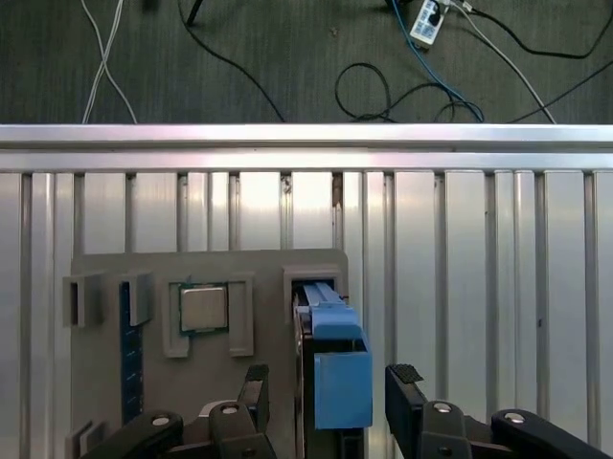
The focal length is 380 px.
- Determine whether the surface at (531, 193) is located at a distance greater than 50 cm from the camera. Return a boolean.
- false
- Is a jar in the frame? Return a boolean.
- false
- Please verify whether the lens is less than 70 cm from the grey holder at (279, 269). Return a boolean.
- true
